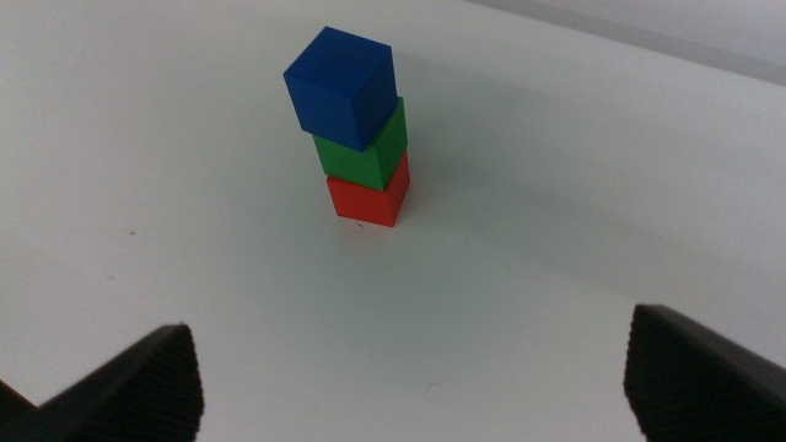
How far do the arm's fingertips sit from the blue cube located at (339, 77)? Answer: Looks like 25.5 cm.
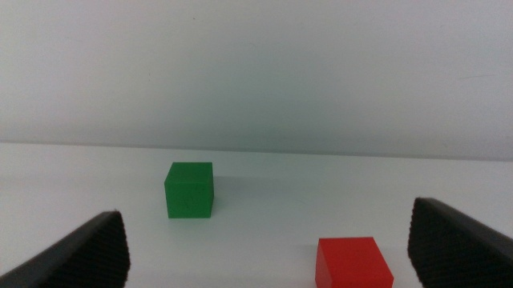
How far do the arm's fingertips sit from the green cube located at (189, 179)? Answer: Looks like 30.7 cm.
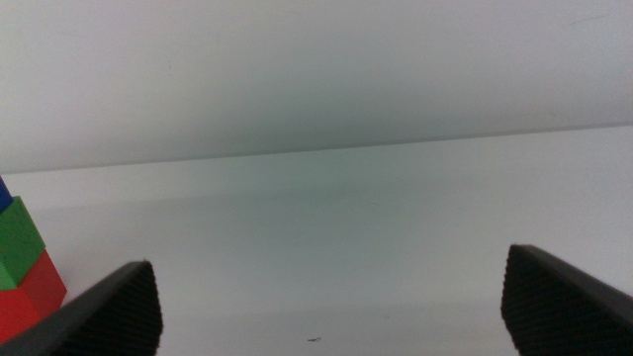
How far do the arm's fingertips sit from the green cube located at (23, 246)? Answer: Looks like 32.5 cm.
